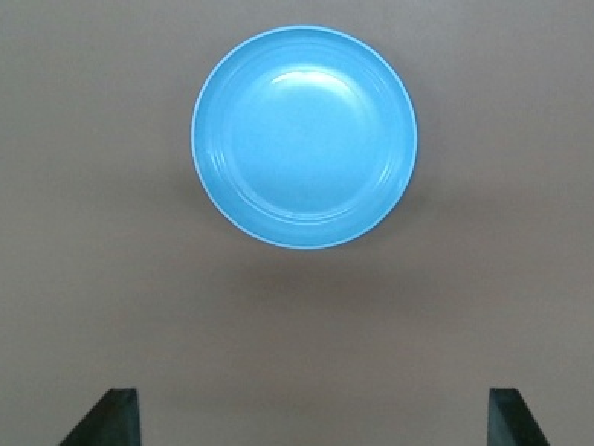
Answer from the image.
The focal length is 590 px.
true distance the spot at pixel (552,437) to the spot at pixel (38,408) (meters)	0.519
the spot at pixel (38,408) z distance from camera (meters)	0.629
the spot at pixel (263,358) range from camera (meters)	0.598
the spot at pixel (521,294) distance from lens (meters)	0.563
camera proximity the spot at pixel (235,12) vs the spot at pixel (552,437)	spot at pixel (235,12)
depth at the spot at pixel (527,431) (meters)	0.125
